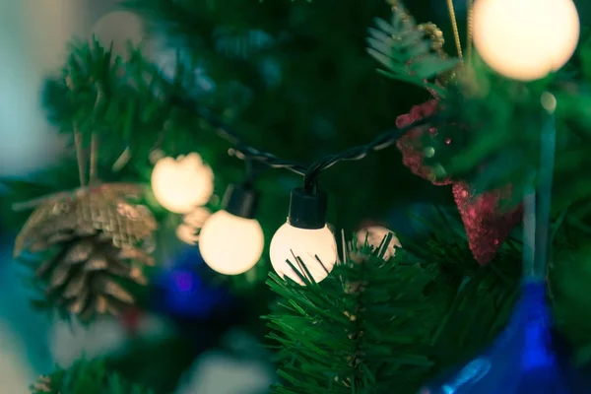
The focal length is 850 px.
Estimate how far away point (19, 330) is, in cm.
51.6
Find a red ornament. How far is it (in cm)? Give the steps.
Pixel: (469, 206)
Edges: (400, 115), (500, 243)
Span in pixels = √((500 - 400)² + (243 - 115)²) = 162 px
Physical span ≈ 4.5 cm
Depth = focal length × physical span / span in pixels = 850 × 4.5 / 162 = 23.6 cm
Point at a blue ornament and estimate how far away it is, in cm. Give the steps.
Pixel: (189, 291)
Edges: (161, 275), (228, 307)
Span in pixels = √((228 - 161)² + (307 - 275)²) = 74 px
Physical span ≈ 3.6 cm
Depth = focal length × physical span / span in pixels = 850 × 3.6 / 74 = 41.4 cm
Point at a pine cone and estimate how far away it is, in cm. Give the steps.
Pixel: (91, 248)
Edges: (53, 299), (137, 186)
Span in pixels = √((137 - 53)² + (299 - 186)²) = 141 px
Physical span ≈ 5.7 cm
Depth = focal length × physical span / span in pixels = 850 × 5.7 / 141 = 34.4 cm
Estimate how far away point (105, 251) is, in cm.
35.4
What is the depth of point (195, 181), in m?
0.33
